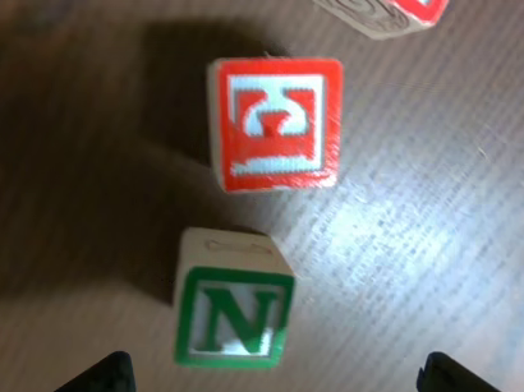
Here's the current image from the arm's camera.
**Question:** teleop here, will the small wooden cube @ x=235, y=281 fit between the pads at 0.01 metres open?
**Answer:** no

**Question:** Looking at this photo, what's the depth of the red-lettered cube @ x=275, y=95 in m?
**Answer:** about 0.094 metres

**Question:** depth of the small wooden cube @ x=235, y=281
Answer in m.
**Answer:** about 0.106 metres

